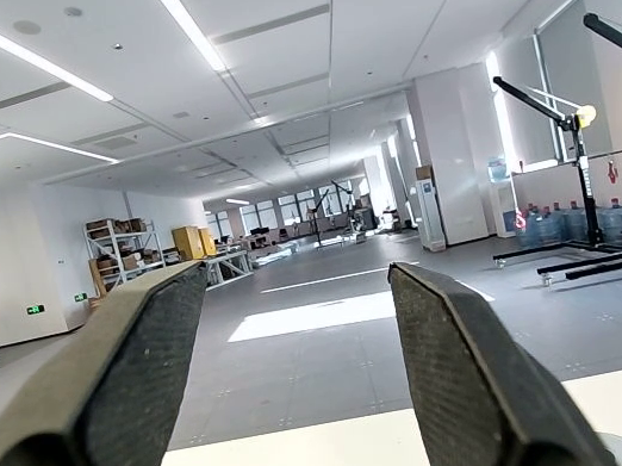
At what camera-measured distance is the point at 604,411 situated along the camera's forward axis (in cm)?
39.4

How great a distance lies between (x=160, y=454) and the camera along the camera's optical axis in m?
0.072

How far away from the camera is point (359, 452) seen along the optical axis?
1.396ft

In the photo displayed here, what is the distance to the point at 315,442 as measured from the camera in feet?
1.511

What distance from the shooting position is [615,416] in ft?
1.260

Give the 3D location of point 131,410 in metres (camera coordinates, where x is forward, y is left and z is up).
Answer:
(0.061, 0.031, -0.031)

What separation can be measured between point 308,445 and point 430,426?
447 millimetres

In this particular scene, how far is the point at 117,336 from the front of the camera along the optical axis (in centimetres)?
6.0

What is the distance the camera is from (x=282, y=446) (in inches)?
18.46

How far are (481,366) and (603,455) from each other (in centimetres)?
1.7

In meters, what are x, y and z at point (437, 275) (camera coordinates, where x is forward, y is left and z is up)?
(0.081, -0.028, -0.010)

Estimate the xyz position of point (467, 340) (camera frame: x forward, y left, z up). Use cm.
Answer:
(6.1, -2.7, -1.8)

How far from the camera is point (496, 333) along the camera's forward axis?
62 mm

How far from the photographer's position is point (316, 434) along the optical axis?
1.569ft
